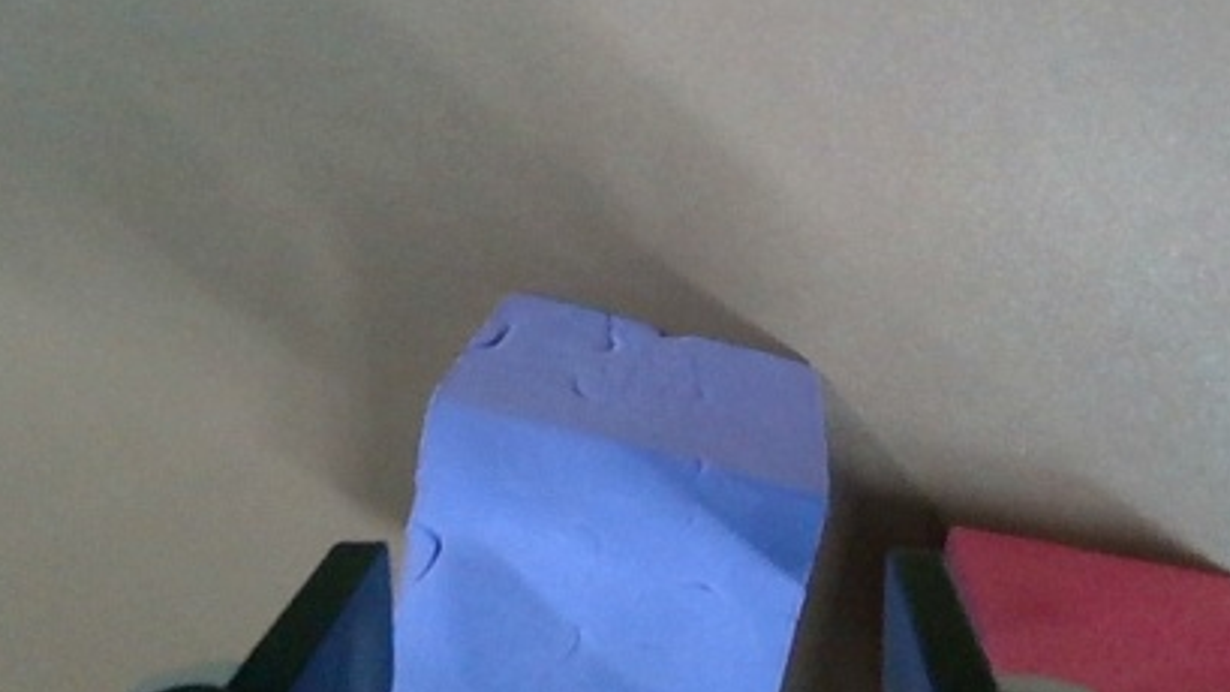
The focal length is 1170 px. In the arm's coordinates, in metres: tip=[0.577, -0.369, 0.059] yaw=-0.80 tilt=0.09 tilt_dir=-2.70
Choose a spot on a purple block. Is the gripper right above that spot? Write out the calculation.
Purple block: pixel (624, 479)
Spot straight below the gripper: (639, 622)
Offset right in the image ≈ -0.001 m
Offset up in the image ≈ 0.022 m
Image right, in the arm's axes = (cos(yaw), sin(yaw)) = (cos(-0.80), sin(-0.80)) = (0.697, -0.717)
Image up, in the arm's axes = (-sin(yaw), cos(yaw)) = (0.717, 0.697)
Move = offset right · image right + offset up · image up = -0.001 · (0.697, -0.717) + 0.022 · (0.717, 0.697) = (0.015, 0.016) m
Target = tip + move = (0.577, -0.369) + (0.015, 0.016) = (0.592, -0.353) m
Length of the move = √(0.015² + 0.016²) = 0.022 m
Lined up (within 0.02 m)? 0.022 ≥ 0.02, so no
